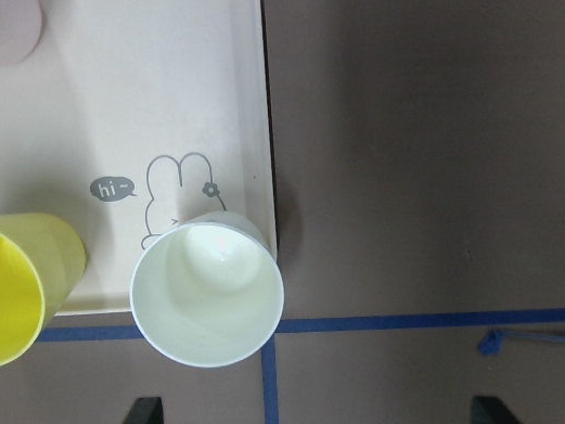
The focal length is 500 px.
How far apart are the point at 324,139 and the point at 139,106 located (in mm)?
117

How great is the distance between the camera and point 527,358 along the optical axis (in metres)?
0.350

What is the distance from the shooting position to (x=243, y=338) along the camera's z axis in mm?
272

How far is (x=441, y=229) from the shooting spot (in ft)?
1.088

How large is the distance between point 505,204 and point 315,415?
19.7 centimetres

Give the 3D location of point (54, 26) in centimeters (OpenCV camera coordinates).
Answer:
(-13.6, -11.1, 30.3)

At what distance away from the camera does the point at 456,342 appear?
1.138ft

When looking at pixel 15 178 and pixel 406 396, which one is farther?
pixel 406 396

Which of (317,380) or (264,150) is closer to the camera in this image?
(264,150)

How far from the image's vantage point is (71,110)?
313 millimetres

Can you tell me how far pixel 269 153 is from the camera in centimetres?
31.3

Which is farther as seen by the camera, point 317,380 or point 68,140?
point 317,380

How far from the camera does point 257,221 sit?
1.070ft

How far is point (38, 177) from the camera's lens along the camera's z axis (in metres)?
0.320

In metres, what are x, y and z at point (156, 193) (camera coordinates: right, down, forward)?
(-0.081, -0.012, 0.324)

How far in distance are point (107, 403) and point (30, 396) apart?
54 mm

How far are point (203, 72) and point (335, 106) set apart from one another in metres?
0.084

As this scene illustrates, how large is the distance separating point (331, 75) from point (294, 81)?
0.023 metres

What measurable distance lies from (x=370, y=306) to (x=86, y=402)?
21.2cm

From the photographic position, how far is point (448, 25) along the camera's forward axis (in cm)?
30.7

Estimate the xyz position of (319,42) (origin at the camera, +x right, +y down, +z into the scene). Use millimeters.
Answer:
(22, -103, 308)
